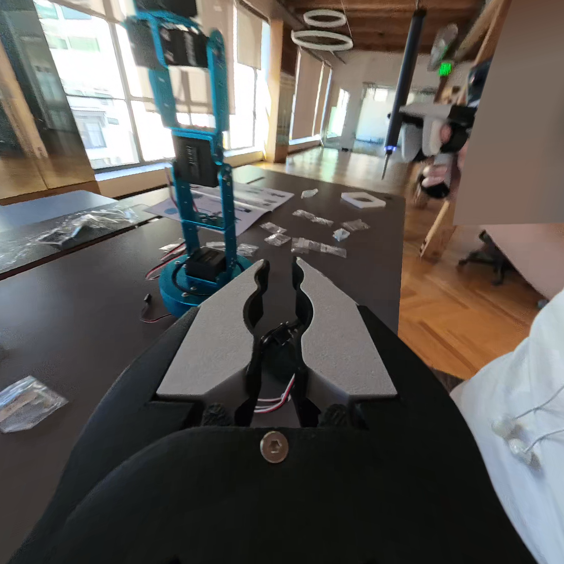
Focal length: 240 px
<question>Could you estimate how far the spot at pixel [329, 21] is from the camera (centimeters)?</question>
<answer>360.9cm</answer>
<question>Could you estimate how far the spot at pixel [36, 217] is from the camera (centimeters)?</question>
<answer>136.2cm</answer>
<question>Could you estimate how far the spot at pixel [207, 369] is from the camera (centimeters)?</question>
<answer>7.1cm</answer>
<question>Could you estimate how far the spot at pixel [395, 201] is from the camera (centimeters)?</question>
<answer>93.3cm</answer>
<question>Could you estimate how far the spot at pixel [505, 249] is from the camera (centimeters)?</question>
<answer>37.0cm</answer>
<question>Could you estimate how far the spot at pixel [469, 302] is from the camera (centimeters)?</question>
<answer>221.7cm</answer>
